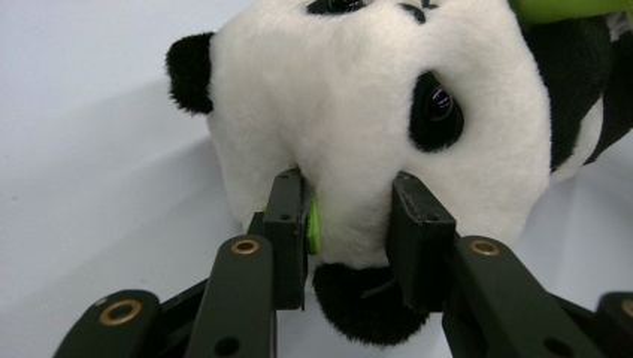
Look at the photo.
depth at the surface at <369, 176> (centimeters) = 9.0
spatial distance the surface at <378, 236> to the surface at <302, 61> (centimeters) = 6.3
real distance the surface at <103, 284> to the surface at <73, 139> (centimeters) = 6.9
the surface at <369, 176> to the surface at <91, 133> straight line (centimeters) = 13.3
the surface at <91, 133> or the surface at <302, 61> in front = surface at <302, 61>
